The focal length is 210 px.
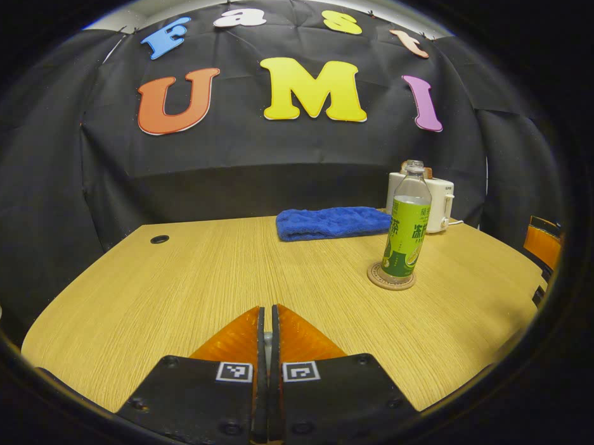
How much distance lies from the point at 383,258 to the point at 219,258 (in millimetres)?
297

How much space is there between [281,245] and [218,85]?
596 mm

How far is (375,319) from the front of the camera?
0.700 feet

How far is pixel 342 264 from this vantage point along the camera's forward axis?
1.144ft

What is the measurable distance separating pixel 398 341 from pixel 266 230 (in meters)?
0.416

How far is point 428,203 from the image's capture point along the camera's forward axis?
23.0cm

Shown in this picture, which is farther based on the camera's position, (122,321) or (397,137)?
(397,137)

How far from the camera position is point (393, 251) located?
0.271 m

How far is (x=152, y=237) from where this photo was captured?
1.492 feet

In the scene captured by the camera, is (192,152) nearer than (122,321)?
No

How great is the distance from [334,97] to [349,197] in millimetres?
381

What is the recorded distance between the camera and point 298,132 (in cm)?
55.5

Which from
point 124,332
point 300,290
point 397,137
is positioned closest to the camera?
point 124,332

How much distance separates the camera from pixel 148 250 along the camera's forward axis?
374 mm

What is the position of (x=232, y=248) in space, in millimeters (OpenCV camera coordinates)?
(-135, 63, 412)

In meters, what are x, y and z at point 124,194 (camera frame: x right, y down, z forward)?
(-0.579, -0.116, 0.500)

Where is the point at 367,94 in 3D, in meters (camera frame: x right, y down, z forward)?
(0.270, -0.505, 0.544)

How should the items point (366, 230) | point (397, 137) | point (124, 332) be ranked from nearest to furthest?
point (124, 332), point (366, 230), point (397, 137)

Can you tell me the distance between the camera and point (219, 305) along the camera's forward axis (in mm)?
237

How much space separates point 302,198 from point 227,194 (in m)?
0.226

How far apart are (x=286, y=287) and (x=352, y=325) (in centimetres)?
12.1

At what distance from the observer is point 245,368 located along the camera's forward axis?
0.061 m
